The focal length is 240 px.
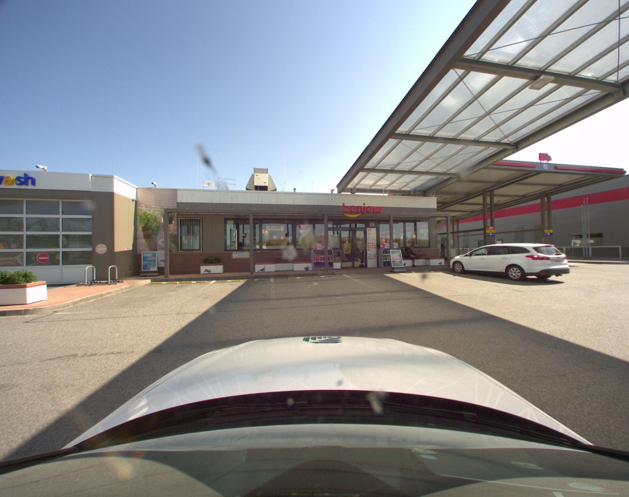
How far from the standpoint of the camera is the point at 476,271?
36.3ft

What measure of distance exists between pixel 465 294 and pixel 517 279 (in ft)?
13.3

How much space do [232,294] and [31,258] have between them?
12252 mm

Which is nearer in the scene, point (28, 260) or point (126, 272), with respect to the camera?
point (126, 272)

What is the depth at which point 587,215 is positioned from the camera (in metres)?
22.5

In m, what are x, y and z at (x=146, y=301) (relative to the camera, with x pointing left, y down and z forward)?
(4.83, 1.51, 6.60)

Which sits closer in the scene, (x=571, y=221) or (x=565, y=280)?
(x=565, y=280)

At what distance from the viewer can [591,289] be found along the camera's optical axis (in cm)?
743

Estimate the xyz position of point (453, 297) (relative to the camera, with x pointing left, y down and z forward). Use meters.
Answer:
(-3.82, 1.41, 6.70)

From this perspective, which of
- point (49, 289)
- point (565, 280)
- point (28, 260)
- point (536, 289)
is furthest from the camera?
point (28, 260)

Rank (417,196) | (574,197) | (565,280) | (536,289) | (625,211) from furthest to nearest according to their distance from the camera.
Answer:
(574,197), (625,211), (417,196), (565,280), (536,289)

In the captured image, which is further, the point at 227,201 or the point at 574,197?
the point at 574,197

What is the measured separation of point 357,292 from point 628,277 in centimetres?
1157

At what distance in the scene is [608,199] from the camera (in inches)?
831

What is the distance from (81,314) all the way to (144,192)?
8299 mm

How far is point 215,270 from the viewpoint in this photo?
11.8 metres

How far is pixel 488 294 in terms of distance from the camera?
711cm

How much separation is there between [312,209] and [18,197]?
12.2 metres

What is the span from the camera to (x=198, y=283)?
31.8 feet

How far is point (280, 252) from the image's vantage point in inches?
516

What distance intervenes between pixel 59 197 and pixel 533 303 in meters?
16.7

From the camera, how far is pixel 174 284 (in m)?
9.61

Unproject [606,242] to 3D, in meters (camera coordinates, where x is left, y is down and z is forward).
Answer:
(-26.01, -0.38, 21.29)
